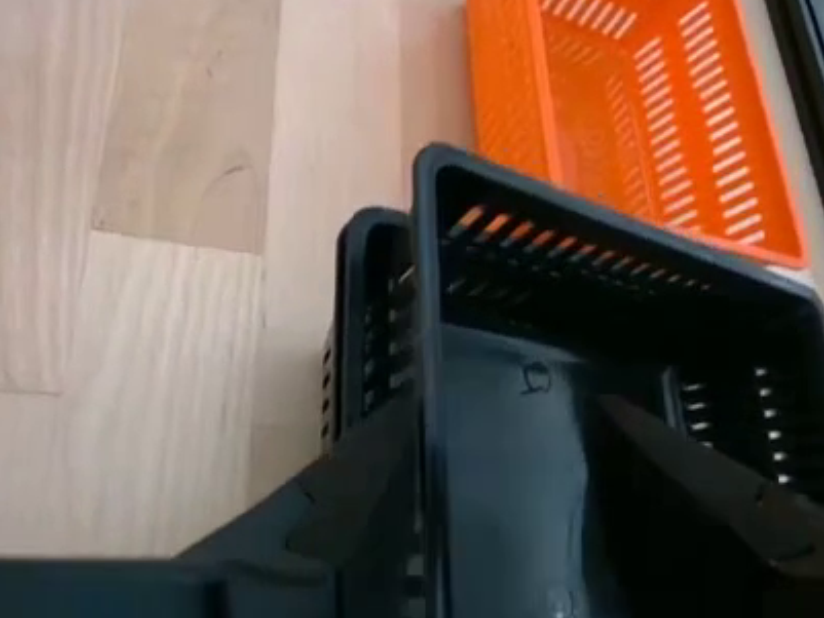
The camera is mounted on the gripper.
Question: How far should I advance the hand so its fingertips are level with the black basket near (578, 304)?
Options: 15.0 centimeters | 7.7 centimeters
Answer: 7.7 centimeters

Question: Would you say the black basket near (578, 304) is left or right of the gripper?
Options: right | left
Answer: right

